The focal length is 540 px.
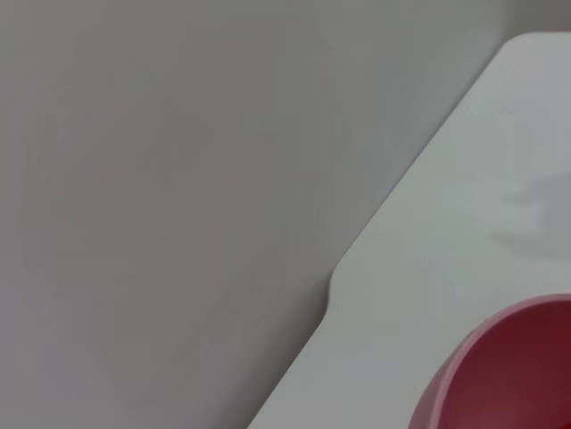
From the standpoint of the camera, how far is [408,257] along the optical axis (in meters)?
0.490

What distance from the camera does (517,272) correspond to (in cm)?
42.9

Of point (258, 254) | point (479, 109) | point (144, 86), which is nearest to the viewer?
point (144, 86)

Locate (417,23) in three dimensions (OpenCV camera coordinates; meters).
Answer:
(0.134, -0.188, 0.532)

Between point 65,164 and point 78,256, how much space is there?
5.7 cm

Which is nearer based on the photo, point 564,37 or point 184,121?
point 184,121

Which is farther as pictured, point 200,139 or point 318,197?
point 318,197

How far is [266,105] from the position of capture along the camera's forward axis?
416 millimetres

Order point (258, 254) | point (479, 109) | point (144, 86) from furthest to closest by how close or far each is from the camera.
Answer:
point (479, 109) → point (258, 254) → point (144, 86)

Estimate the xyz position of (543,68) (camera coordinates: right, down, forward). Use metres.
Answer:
(0.282, -0.159, 0.586)

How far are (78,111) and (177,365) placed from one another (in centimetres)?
19.7

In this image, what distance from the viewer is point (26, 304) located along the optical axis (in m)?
0.317

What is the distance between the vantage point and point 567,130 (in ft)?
1.680

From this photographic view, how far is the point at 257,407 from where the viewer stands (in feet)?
1.560

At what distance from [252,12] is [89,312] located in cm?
23.2

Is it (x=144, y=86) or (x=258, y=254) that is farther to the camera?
(x=258, y=254)

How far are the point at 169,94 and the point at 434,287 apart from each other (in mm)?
262

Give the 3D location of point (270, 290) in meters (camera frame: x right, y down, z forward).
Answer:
(-0.007, 0.063, 0.463)

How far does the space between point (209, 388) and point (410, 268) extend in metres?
0.199

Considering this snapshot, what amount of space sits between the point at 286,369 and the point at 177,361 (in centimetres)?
12.7

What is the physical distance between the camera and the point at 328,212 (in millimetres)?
499

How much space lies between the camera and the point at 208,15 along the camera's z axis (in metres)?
0.362

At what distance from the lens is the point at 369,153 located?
1.728ft
